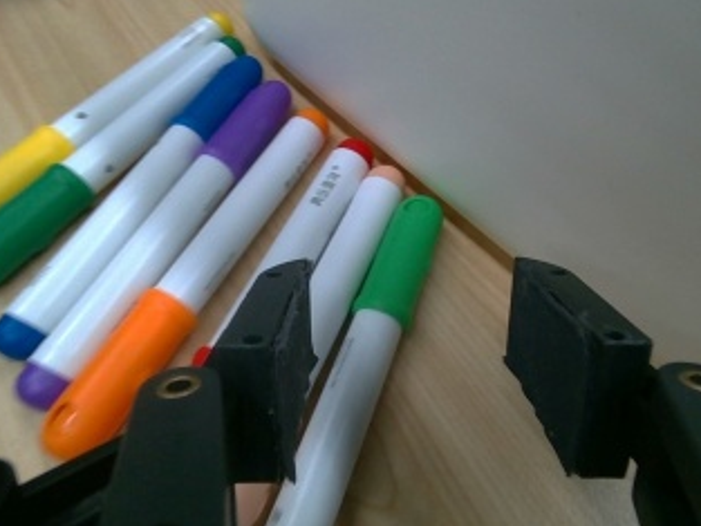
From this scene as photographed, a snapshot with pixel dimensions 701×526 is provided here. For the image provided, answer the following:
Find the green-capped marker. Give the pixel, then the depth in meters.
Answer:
(372, 330), 0.135 meters

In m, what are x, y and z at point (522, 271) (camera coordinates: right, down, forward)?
(0.033, 0.002, 0.093)

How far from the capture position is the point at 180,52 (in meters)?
0.197

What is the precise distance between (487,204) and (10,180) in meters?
0.153

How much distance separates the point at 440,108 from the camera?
138 millimetres

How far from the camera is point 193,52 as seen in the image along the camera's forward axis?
19.9cm

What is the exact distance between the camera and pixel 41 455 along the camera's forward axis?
0.431 ft

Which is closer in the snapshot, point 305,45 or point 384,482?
point 384,482

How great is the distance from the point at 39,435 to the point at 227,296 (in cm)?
6.1

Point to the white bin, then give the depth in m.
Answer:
(592,128), 0.104 m

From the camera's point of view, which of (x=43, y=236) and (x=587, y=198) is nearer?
(x=587, y=198)

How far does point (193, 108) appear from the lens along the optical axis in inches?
7.02

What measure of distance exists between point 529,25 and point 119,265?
0.125m

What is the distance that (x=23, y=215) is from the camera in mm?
155

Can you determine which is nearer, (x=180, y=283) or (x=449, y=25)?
(x=449, y=25)

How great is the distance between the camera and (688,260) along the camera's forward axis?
0.105 m

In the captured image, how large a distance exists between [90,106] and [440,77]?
0.128 m

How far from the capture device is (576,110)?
0.104 m

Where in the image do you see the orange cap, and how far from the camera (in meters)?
(115, 368), 0.129 meters

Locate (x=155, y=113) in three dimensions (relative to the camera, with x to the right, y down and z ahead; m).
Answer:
(-0.071, -0.055, 0.180)
